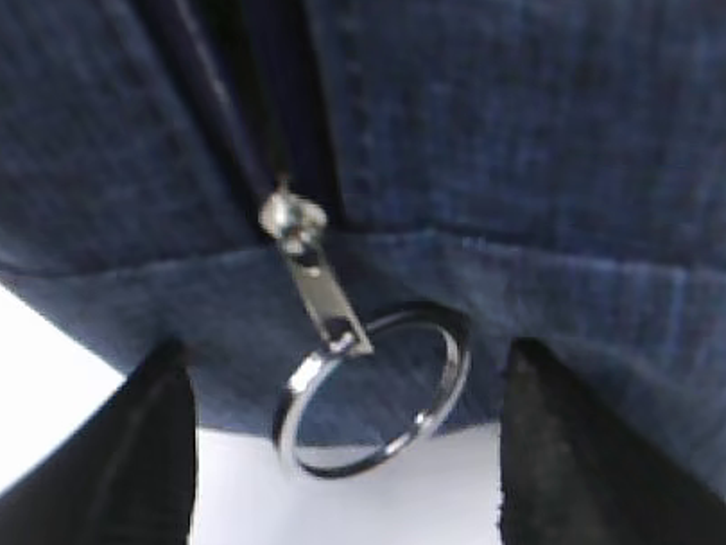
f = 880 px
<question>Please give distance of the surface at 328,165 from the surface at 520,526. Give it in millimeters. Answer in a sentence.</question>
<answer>Going straight from the surface at 328,165 to the surface at 520,526 covers 51 millimeters.</answer>
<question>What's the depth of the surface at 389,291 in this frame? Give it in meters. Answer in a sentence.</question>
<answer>The distance between the lens and the surface at 389,291 is 0.104 meters.</answer>
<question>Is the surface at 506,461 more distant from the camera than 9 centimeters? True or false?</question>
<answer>True</answer>
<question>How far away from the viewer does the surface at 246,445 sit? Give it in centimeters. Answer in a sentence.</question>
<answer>Relative to the camera, the surface at 246,445 sits at a depth of 19.4 centimeters.</answer>
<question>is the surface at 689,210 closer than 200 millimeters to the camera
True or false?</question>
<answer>True</answer>
